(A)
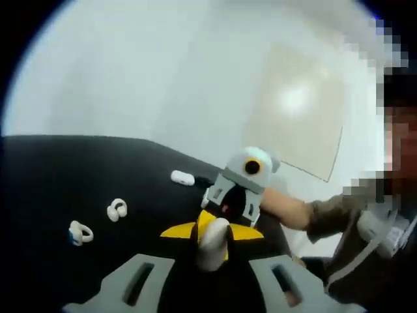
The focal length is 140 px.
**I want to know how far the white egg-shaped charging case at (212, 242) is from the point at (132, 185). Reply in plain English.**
Measured in 3D, the distance from the white egg-shaped charging case at (212, 242) to the point at (132, 185) is 0.188 m.

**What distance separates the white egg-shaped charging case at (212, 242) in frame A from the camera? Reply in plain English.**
The estimated depth of the white egg-shaped charging case at (212, 242) in frame A from the camera is 0.098 m.

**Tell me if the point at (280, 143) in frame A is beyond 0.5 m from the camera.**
Yep

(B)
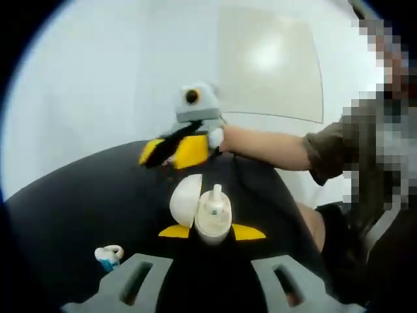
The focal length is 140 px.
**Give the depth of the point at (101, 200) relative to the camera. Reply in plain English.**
Judging by eye, the point at (101, 200) is 0.152 m from the camera.

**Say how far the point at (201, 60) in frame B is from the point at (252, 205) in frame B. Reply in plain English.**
A straight line from the point at (201, 60) in frame B to the point at (252, 205) in frame B would be 0.710 m long.

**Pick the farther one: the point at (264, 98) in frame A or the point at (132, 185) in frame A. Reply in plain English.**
Comparing the point at (132, 185) in frame A and the point at (264, 98) in frame A, the more distant object is the point at (264, 98) in frame A.

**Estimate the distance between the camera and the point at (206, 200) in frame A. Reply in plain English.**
The distance between the lens and the point at (206, 200) in frame A is 0.189 m.

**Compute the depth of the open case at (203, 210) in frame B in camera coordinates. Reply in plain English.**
The distance between the lens and the open case at (203, 210) in frame B is 0.099 m.

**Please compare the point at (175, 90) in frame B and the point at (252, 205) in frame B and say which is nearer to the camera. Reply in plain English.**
Depth-wise, of the point at (175, 90) in frame B and the point at (252, 205) in frame B, the nearer is the point at (252, 205) in frame B.

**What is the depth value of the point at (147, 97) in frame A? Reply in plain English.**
The distance between the camera and the point at (147, 97) in frame A comes out to 0.620 m.

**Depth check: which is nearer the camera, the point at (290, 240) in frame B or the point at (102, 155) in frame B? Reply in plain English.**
Of the point at (290, 240) in frame B and the point at (102, 155) in frame B, nearest the camera position is the point at (290, 240) in frame B.

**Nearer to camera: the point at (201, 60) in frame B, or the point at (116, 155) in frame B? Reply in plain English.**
Of the two, the point at (201, 60) in frame B and the point at (116, 155) in frame B, the one nearest the camera is the point at (116, 155) in frame B.

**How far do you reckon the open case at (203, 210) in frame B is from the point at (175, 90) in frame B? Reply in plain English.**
distance from the open case at (203, 210) in frame B to the point at (175, 90) in frame B is roughly 0.704 m

